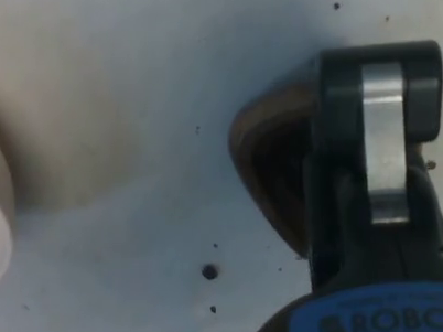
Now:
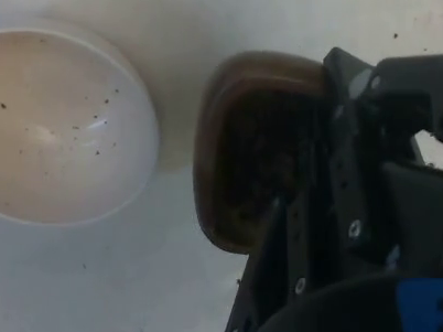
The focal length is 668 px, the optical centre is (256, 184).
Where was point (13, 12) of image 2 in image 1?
out of view
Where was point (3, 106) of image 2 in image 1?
out of view
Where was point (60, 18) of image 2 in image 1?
out of view
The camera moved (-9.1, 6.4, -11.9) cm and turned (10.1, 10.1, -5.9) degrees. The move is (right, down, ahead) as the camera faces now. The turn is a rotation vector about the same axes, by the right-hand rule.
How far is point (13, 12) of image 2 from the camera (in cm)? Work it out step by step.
In image 1: out of view, so can't triangulate
Depth by eye ~ 36.3 cm
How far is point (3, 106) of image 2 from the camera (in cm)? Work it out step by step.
In image 1: out of view, so can't triangulate
Depth by eye ~ 38.8 cm
